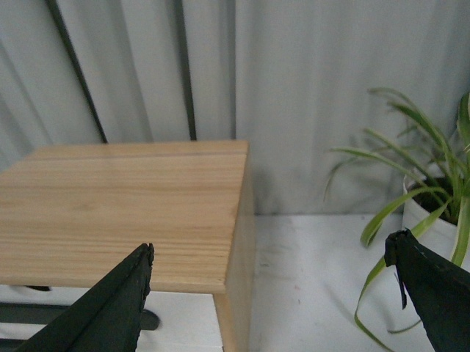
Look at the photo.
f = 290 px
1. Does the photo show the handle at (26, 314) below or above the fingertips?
The handle at (26, 314) appears below the fingertips in the photo.
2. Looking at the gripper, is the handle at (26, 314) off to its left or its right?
Left for the handle at (26, 314).
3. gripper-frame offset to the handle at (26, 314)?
You'd move 19.8 centimetres left, 16.8 centimetres down and 9.0 centimetres forward.
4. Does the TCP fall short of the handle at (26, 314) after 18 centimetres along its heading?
no
